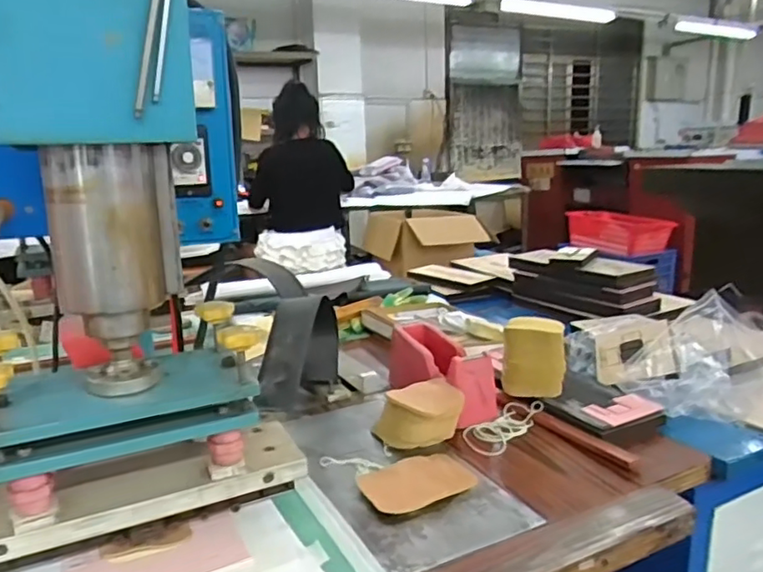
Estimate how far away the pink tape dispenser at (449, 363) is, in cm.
89.9
